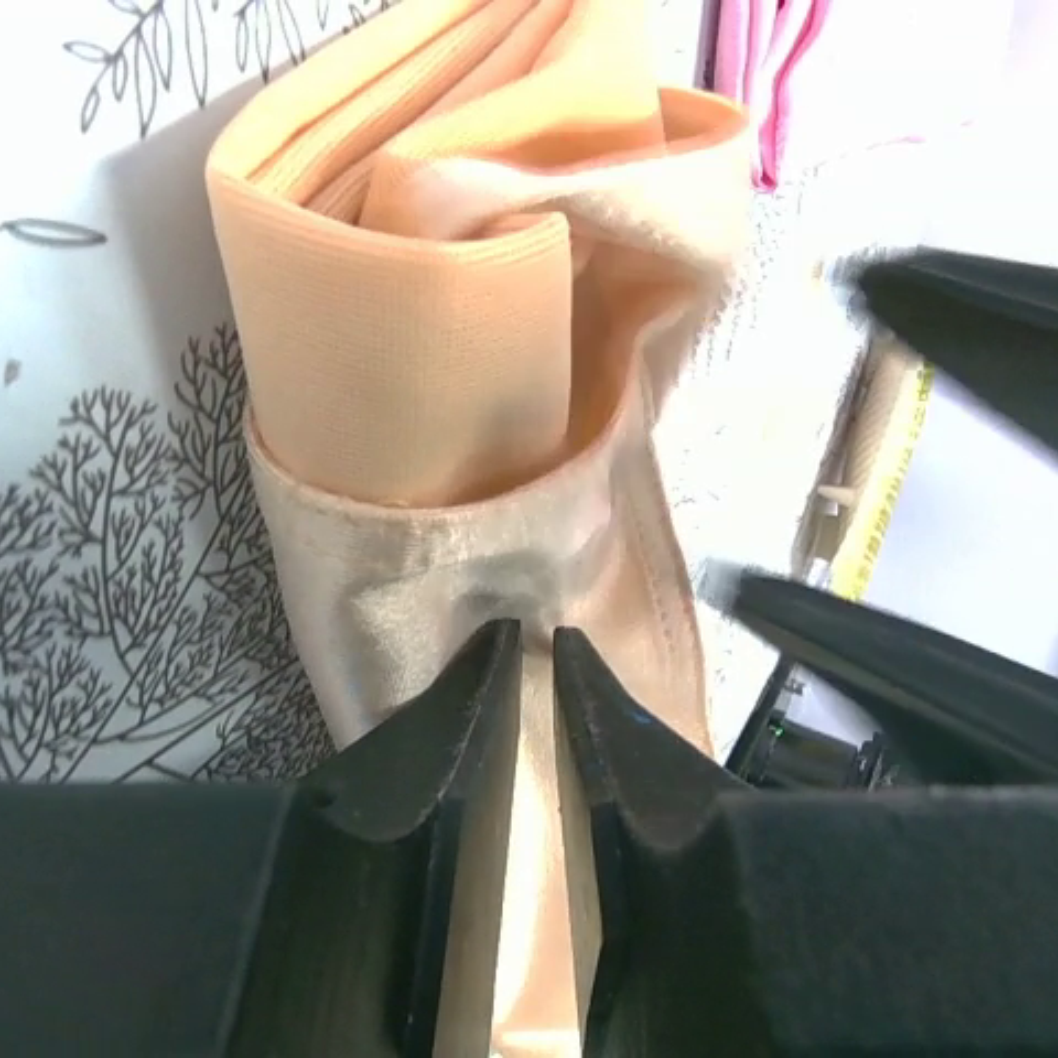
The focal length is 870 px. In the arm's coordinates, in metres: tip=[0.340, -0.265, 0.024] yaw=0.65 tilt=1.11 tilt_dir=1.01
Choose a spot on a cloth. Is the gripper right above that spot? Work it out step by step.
Cloth: pixel (552, 274)
Spot straight below the gripper: (475, 622)
Offset right in the image ≈ -0.028 m, ignoring height (the point only appears right of the landing spot because of the viewpoint)
Offset up in the image ≈ 0.072 m
Image right, in the arm's axes = (cos(yaw), sin(yaw)) = (cos(0.65), sin(0.65)) = (0.796, 0.605)
Image up, in the arm's axes = (-sin(yaw), cos(yaw)) = (-0.605, 0.796)
Move = offset right × image right + offset up × image up = -0.028 × (0.796, 0.605) + 0.072 × (-0.605, 0.796) = (-0.066, 0.040) m
Goal = tip + move = (0.340, -0.265) + (-0.066, 0.040) = (0.274, -0.225) m
Distance to move = √((-0.066)² + 0.040²) = 0.077 m
Lined up (within 0.02 m)? 0.077 ≥ 0.02, so no
